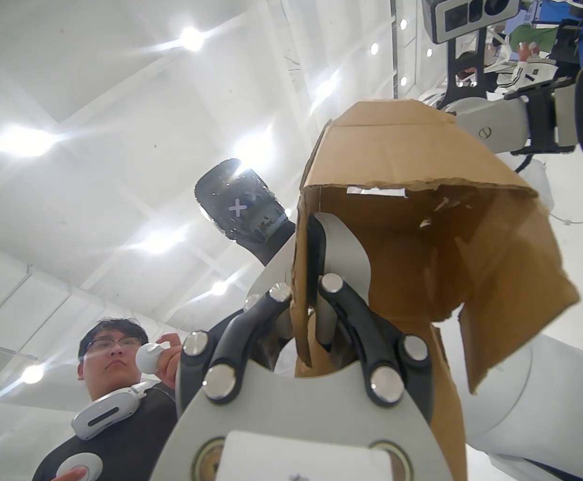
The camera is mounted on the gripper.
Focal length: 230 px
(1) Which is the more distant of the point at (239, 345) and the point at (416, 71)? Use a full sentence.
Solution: Between the point at (239, 345) and the point at (416, 71), the one lying at greater depth is the point at (416, 71).
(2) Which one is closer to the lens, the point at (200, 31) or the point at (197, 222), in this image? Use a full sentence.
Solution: In the comparison between the point at (200, 31) and the point at (197, 222), the closer to the camera is the point at (200, 31).
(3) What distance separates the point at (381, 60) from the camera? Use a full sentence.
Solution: Relative to the camera, the point at (381, 60) sits at a depth of 4.45 m.
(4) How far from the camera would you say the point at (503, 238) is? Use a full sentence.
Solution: The point at (503, 238) lies at roughly 0.09 m from the camera.
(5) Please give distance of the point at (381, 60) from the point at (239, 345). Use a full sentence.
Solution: The point at (239, 345) lies at a distance from the point at (381, 60) of about 6.20 m.
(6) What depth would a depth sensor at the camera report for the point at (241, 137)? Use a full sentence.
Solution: Relative to the camera, the point at (241, 137) sits at a depth of 3.64 m.
